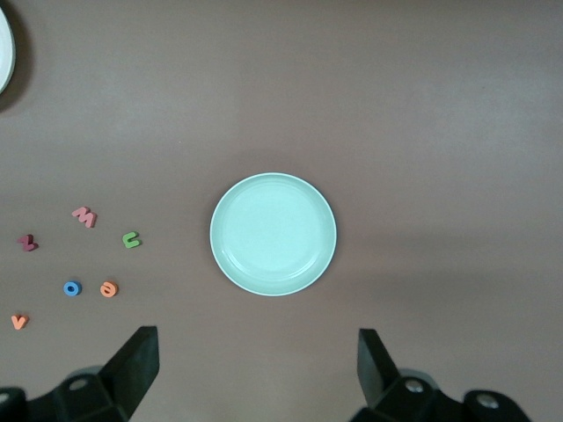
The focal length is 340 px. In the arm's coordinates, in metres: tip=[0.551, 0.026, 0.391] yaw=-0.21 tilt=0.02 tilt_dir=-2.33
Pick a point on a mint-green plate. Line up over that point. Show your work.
Mint-green plate: pixel (273, 221)
Going straight down, the gripper lands at: (277, 216)
Gap right in the picture: about -0.007 m
Gap up in the picture: about -0.010 m
Picture right, in the arm's axes = (cos(yaw), sin(yaw)) = (cos(-0.21), sin(-0.21)) = (0.978, -0.208)
Picture up, in the arm's axes = (-sin(yaw), cos(yaw)) = (0.208, 0.978)
Move = gap right * picture right + gap up * picture up = -0.007 * (0.978, -0.208) + (-0.010) * (0.208, 0.978) = (-0.009, -0.008) m
Goal = tip + move = (0.551, 0.026) + (-0.009, -0.008) = (0.542, 0.018) m
Distance to move = sqrt((-0.009)^2 + (-0.008)^2) = 0.012 m
Already lined up (within 0.02 m)? 0.012 < 0.02, so yes
